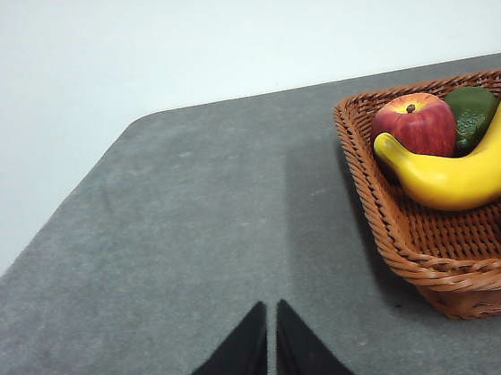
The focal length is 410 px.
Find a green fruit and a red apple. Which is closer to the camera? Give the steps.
Green fruit: at (473, 105), depth ~ 35.9 cm
Red apple: at (421, 121), depth ~ 32.3 cm
Depths: 32.3 < 35.9
Closer to the camera: red apple
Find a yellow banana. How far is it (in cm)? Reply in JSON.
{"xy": [441, 183], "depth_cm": 28.8}
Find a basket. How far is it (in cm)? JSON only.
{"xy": [479, 273], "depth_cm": 19.8}
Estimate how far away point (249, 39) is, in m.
0.67
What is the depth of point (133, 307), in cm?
30.9
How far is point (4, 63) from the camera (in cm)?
68.9
